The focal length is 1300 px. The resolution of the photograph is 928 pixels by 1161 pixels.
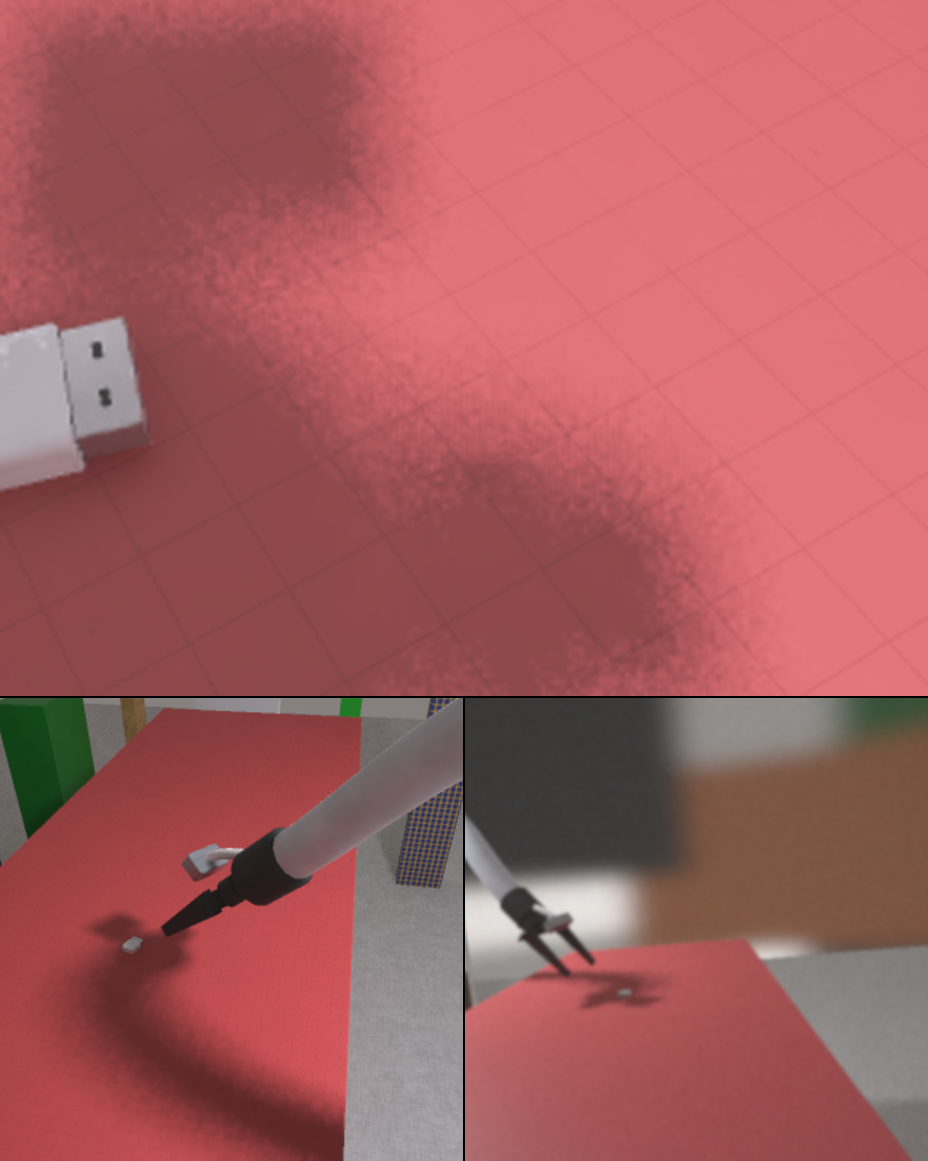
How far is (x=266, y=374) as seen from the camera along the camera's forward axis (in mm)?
188

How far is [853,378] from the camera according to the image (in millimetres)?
189

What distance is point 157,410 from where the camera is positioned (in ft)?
0.604

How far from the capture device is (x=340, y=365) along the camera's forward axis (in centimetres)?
18.9

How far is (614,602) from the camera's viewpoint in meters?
0.168

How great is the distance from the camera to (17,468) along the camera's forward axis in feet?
0.560

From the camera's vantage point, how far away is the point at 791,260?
20.1 cm

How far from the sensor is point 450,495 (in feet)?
0.580
